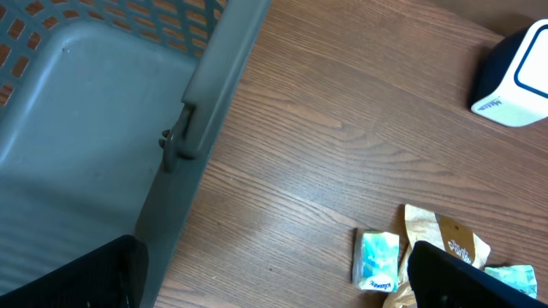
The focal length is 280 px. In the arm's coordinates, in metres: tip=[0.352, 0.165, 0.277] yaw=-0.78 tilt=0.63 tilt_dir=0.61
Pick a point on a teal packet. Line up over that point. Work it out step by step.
Teal packet: at (378, 244)
Where the gripper would land: (247, 213)
Gap right in the picture ≈ 0.166 m
Gap up in the picture ≈ -0.038 m
Picture right, in the arm's axes = (cos(yaw), sin(yaw)) = (cos(-0.78), sin(-0.78)) = (0.711, -0.703)
Picture up, in the arm's axes = (-sin(yaw), cos(yaw)) = (0.703, 0.711)
Move = gap right * picture right + gap up * picture up = 0.166 * (0.711, -0.703) + (-0.038) * (0.703, 0.711) = (0.091, -0.144) m
Goal = tip + move = (0.352, 0.165) + (0.091, -0.144) = (0.443, 0.021) m
Length of the move = sqrt(0.091^2 + (-0.144)^2) = 0.170 m
Lined up before the move (within 0.02 m)? 0.170 >= 0.02, so no
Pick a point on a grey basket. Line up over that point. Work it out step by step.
Grey basket: at (105, 59)
Where the gripper would land: (247, 213)
Gap right in the picture ≈ -0.184 m
Gap up in the picture ≈ 0.191 m
Picture right, in the arm's axes = (cos(yaw), sin(yaw)) = (cos(-0.78), sin(-0.78)) = (0.711, -0.703)
Picture up, in the arm's axes = (-sin(yaw), cos(yaw)) = (0.703, 0.711)
Move = gap right * picture right + gap up * picture up = -0.184 * (0.711, -0.703) + 0.191 * (0.703, 0.711) = (0.003, 0.265) m
Goal = tip + move = (0.352, 0.165) + (0.003, 0.265) = (0.355, 0.430) m
Length of the move = sqrt(0.003^2 + 0.265^2) = 0.265 m
Lined up before the move (within 0.02 m)? 0.265 >= 0.02, so no
